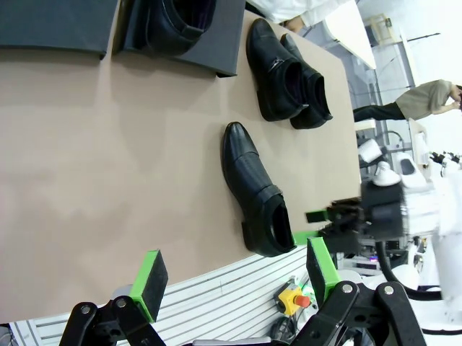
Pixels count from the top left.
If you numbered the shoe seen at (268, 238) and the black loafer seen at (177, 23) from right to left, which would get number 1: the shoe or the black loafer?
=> the shoe
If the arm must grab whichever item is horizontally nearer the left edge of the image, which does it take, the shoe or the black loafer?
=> the black loafer
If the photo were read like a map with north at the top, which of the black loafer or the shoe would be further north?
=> the black loafer
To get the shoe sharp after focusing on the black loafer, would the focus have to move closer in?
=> no
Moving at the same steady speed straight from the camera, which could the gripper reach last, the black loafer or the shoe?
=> the shoe
